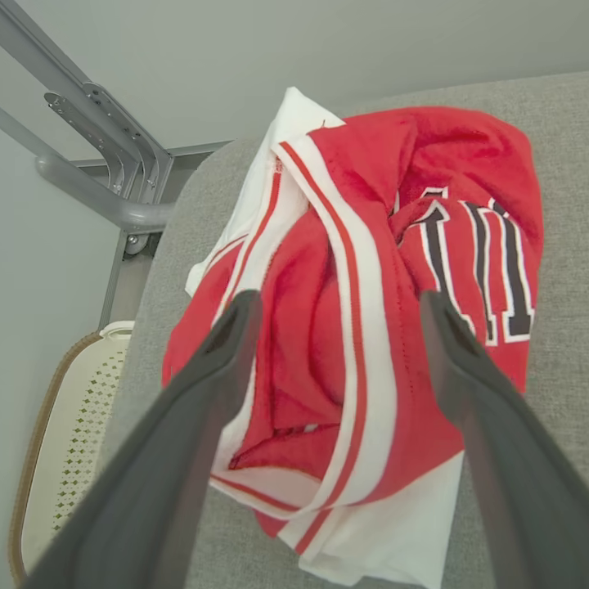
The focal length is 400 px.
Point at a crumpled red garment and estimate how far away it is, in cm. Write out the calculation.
Position in the image: (459, 163)
Edge pixels: (272, 538), (453, 108)
Apparent span = sqrt((453 - 272)^2 + (538 - 108)^2) = 467 px
True span ≈ 20.5 cm
Depth = focal length * true span / apparent span = 400 * 20.5 / 467 = 17.6 cm
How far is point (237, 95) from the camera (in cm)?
58.3
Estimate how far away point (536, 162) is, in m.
0.198
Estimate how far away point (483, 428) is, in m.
0.071
